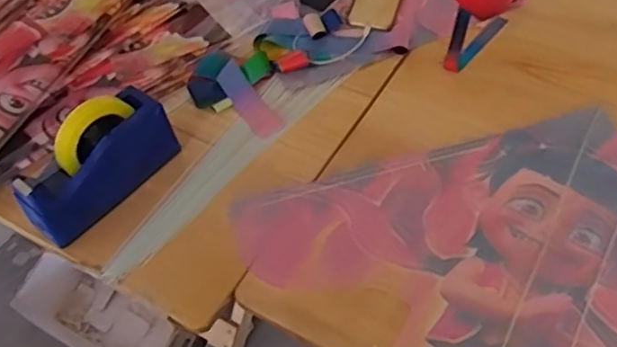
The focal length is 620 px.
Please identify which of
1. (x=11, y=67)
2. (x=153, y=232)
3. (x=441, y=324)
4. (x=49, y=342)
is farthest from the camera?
(x=49, y=342)

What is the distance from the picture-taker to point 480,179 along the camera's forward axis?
0.791 m

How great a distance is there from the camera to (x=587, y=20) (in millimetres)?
960

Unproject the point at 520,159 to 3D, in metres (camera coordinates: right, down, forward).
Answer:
(0.275, -0.018, 0.803)

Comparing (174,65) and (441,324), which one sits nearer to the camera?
(441,324)

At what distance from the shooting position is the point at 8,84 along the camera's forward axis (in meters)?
0.856

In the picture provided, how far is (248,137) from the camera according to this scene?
87.7 centimetres

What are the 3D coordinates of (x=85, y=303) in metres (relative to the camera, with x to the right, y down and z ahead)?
(-0.301, 0.176, 0.855)

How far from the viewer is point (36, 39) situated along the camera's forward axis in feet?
2.971

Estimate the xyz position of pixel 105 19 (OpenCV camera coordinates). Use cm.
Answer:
(-30.7, -23.4, 94.6)

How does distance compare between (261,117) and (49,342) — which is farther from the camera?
(49,342)

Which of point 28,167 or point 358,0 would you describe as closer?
point 28,167

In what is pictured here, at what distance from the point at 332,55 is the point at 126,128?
338 mm

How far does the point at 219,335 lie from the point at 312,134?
47.0cm

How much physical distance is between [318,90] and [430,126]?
0.171 m

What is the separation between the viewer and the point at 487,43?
0.946 meters

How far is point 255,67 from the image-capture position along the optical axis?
934 millimetres

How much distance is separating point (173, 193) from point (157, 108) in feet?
0.368

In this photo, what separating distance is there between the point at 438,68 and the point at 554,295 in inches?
15.10

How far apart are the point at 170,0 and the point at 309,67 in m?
0.261

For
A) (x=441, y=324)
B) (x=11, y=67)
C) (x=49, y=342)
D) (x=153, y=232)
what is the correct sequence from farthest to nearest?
(x=49, y=342) → (x=11, y=67) → (x=153, y=232) → (x=441, y=324)

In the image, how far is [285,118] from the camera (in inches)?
35.18

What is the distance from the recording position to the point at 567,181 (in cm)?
77.4
